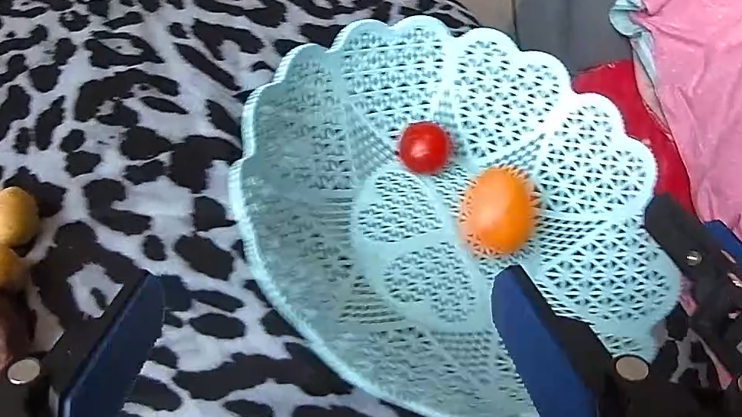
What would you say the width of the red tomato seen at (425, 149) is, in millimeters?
30 mm
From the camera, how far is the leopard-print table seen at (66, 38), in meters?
0.288 m
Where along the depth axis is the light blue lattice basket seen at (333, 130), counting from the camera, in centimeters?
24.7 cm
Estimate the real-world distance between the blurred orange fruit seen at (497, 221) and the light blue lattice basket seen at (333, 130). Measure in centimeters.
9.6 cm
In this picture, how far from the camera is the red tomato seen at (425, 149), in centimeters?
24.4 cm
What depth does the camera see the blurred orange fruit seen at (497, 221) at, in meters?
0.216 m
